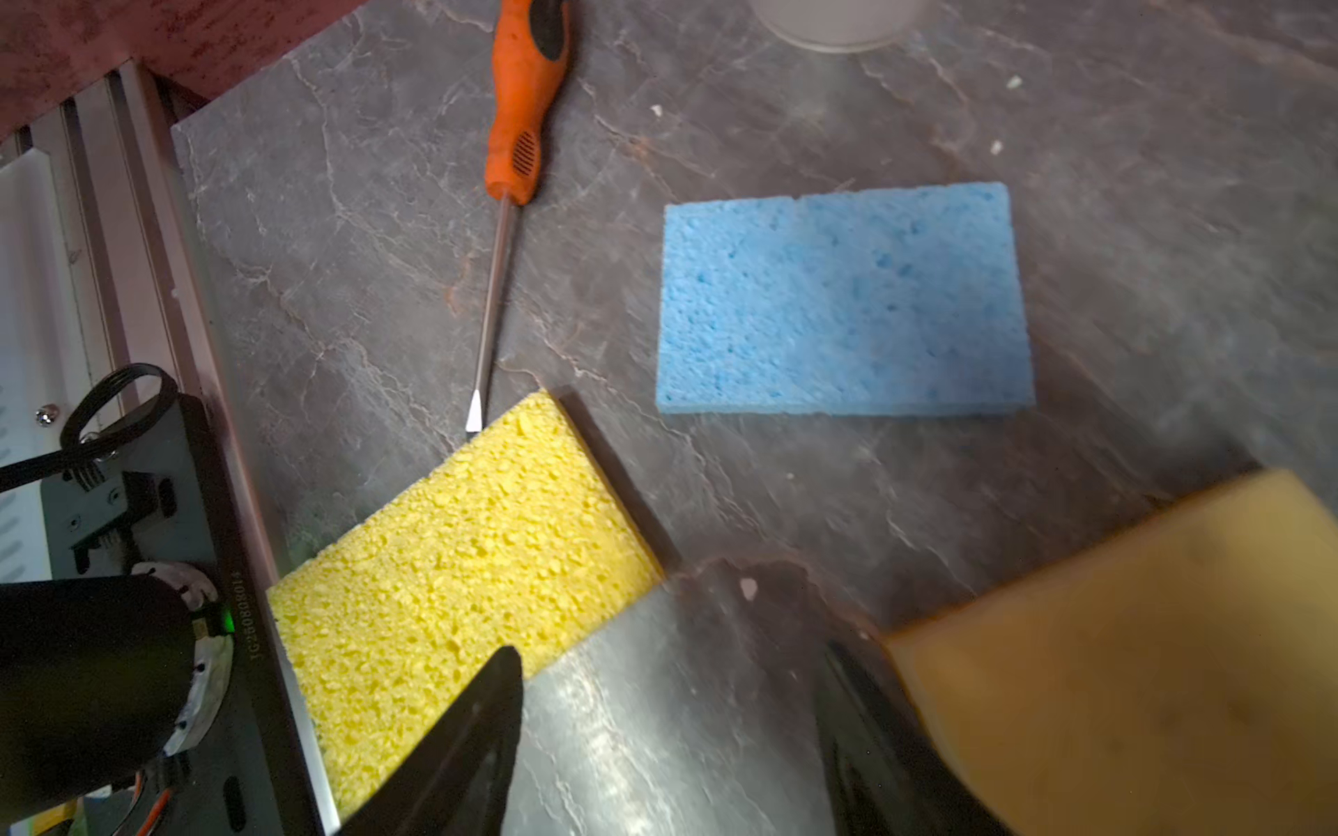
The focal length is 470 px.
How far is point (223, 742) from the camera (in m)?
0.161
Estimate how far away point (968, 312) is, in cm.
15.5
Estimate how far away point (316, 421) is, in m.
0.198
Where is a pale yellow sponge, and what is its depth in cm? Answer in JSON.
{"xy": [504, 552], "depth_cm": 15.9}
